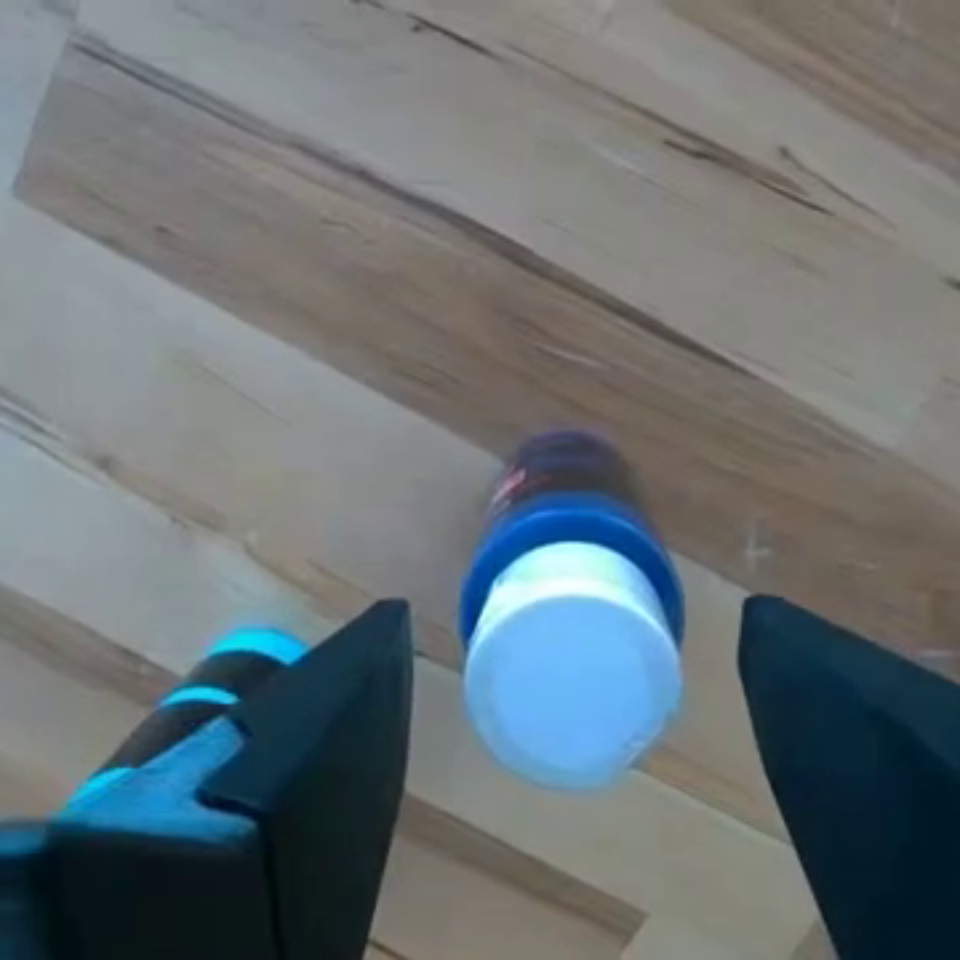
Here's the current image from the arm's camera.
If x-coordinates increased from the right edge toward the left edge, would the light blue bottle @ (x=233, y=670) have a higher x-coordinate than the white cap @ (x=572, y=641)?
Yes.
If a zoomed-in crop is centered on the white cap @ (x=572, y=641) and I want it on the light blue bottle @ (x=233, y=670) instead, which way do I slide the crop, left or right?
Left.
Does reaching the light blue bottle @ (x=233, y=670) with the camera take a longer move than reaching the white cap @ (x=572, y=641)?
Yes.
